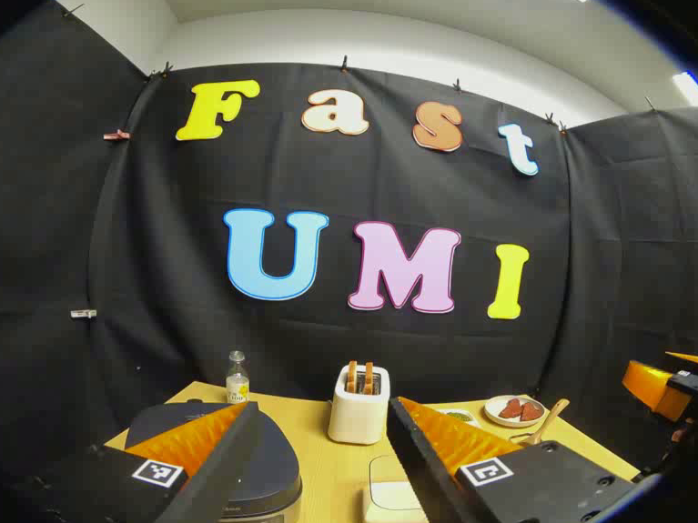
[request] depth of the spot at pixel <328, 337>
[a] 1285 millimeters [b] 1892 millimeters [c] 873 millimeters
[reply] c
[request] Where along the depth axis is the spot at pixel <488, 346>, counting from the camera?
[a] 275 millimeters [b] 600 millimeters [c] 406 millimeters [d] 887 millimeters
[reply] d
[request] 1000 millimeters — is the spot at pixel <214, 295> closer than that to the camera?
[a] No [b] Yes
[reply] b
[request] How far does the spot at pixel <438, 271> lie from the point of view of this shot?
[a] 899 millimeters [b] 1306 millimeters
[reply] a
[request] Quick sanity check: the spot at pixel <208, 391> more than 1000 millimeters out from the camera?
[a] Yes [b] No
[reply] b
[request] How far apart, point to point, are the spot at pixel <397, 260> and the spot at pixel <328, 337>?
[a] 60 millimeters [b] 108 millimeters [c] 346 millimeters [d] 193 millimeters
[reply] c
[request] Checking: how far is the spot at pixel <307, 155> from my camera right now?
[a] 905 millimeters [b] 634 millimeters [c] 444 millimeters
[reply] a
